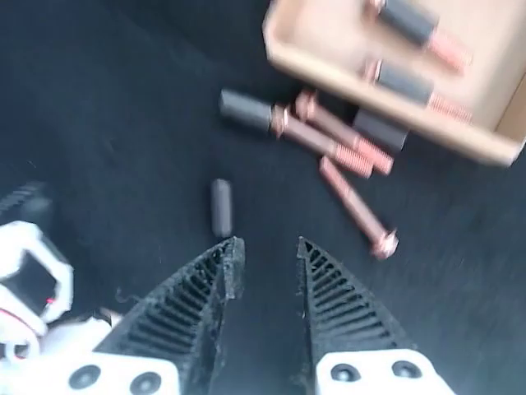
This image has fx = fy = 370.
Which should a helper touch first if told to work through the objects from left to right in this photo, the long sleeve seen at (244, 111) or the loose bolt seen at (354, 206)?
the long sleeve
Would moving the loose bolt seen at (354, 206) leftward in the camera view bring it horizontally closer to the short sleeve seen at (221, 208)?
yes
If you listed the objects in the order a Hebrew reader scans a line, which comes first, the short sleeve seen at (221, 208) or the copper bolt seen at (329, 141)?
the copper bolt
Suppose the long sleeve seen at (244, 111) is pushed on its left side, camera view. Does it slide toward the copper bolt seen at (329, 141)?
yes
